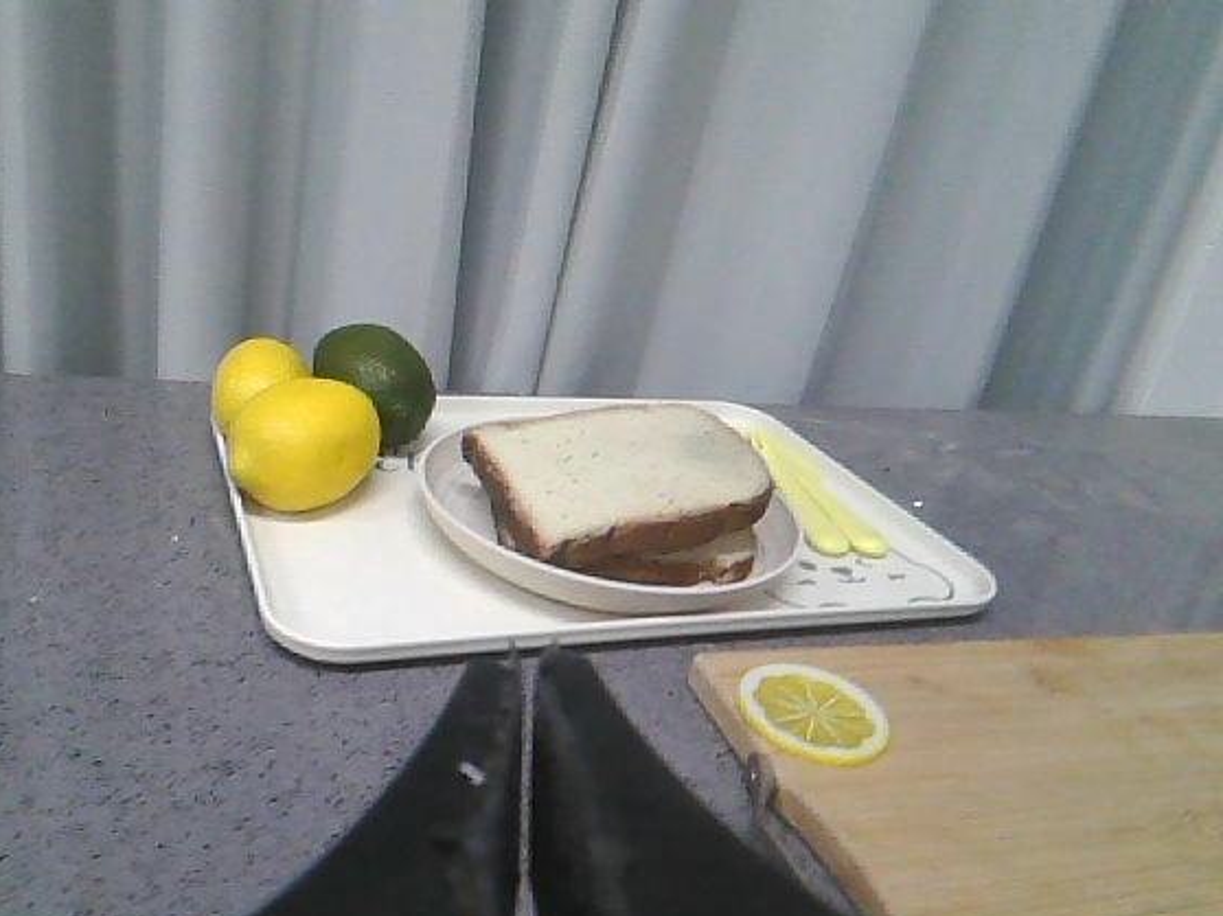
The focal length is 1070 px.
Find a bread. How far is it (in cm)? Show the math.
Pixel: (592, 487)
Opposite edges: (491, 506), (764, 466)
Apparent span = √((764 − 491)² + (506 − 466)²) = 276 px
Physical span ≈ 13.9 cm
Depth = focal length × physical span / apparent span = 1070 × 13.9 / 276 = 53.9 cm
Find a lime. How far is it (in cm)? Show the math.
Pixel: (369, 356)
Opposite edges: (335, 329), (424, 426)
Apparent span = √((424 − 335)² + (426 − 329)²) = 132 px
Physical span ≈ 7.6 cm
Depth = focal length × physical span / apparent span = 1070 × 7.6 / 132 = 61.6 cm
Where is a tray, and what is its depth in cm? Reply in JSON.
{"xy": [358, 579], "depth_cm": 48.7}
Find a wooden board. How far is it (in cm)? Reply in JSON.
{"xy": [1031, 838], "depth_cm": 37.6}
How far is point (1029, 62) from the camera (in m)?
0.784
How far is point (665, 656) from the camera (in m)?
0.472
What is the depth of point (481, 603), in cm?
48.7
